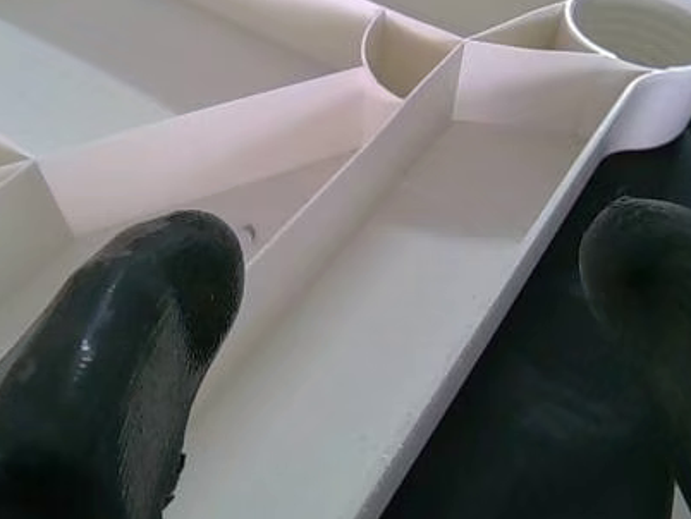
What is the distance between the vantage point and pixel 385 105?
0.234 meters

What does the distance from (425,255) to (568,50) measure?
101 millimetres

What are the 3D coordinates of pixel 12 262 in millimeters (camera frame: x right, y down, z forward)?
(-94, 1, 200)

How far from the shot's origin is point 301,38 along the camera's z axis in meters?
0.278

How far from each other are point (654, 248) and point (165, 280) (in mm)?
58

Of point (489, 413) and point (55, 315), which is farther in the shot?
point (489, 413)

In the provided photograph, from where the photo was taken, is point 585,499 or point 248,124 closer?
point 585,499

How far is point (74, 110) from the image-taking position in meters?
0.253

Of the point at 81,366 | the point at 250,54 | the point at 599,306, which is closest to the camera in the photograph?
the point at 81,366

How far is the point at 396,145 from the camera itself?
0.755 ft

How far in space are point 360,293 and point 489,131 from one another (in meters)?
0.091

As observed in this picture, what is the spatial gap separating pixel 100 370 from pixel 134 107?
8.28 inches

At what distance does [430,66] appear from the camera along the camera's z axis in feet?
0.841

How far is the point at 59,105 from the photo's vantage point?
0.256 meters

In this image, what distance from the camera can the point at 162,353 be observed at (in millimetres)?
74

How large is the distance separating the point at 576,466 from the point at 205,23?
22.1cm

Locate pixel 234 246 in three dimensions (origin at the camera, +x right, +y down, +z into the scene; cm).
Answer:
(-1.6, -0.2, 10.0)

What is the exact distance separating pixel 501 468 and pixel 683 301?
114 millimetres

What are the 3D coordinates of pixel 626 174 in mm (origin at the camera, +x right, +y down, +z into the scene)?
(104, -31, 255)

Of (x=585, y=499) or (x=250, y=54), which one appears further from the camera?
(x=250, y=54)

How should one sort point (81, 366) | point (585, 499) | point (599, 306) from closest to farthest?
point (81, 366), point (599, 306), point (585, 499)

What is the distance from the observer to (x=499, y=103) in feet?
0.830

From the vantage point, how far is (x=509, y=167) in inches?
9.64
